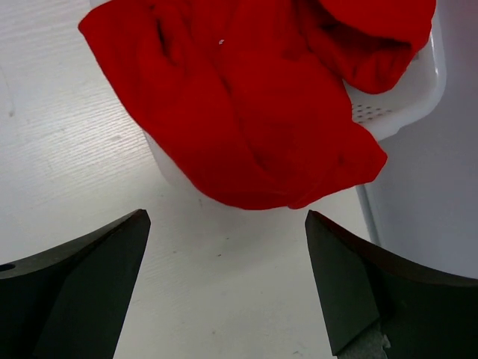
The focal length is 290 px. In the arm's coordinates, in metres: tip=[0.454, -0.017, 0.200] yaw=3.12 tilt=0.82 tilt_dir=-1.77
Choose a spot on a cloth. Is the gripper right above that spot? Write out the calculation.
Cloth: at (233, 84)
Spot straight below the gripper: (214, 200)
Gap right in the picture: about 0.012 m
Gap up in the picture: about 0.080 m
Picture right, in the arm's axes = (cos(yaw), sin(yaw)) = (cos(3.12), sin(3.12)) = (-1.000, 0.022)
Picture up, in the arm's axes = (-sin(yaw), cos(yaw)) = (-0.022, -1.000)
Move = gap right * picture right + gap up * picture up = 0.012 * (-1.000, 0.022) + 0.080 * (-0.022, -1.000) = (-0.014, -0.080) m
Goal = tip + move = (0.454, -0.017) + (-0.014, -0.080) = (0.440, -0.097) m
Distance to move = sqrt((-0.014)^2 + (-0.080)^2) = 0.081 m
Lined up (within 0.02 m)? 0.081 >= 0.02, so no
